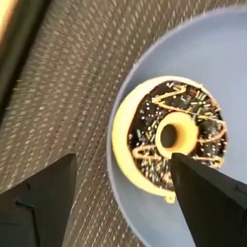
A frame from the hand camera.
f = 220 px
What's the left-right separation from the fingertips to the brown donut seen at (172, 134)? Answer in a sentence.
Answer:
Seen from the wrist camera, the brown donut seen at (172, 134) is offset from the fingertips by 3.6 cm right.
Is the brown donut seen at (172, 134) still farther away than 2.8 cm along the line the tool tip is pointing? Return a boolean.
Answer:
true
